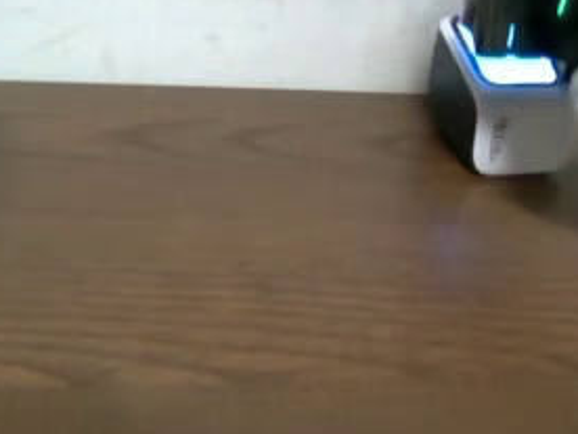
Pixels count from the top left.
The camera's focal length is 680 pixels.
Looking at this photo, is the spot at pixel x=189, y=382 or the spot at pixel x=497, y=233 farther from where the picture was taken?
That's the spot at pixel x=497, y=233.
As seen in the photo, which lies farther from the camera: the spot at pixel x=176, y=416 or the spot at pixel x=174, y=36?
the spot at pixel x=174, y=36
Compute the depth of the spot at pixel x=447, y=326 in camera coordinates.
Roughly 36.8 centimeters from the viewpoint.
